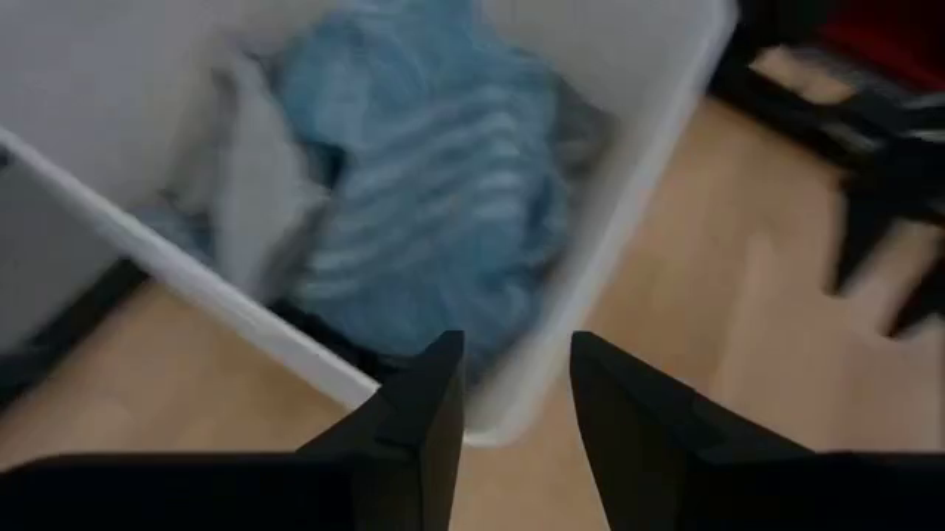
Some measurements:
how far r the fingers from the bin at (104, 67)
A rough figure will do. Tell me briefly. Answer: The bin at (104, 67) is 29 centimetres away.
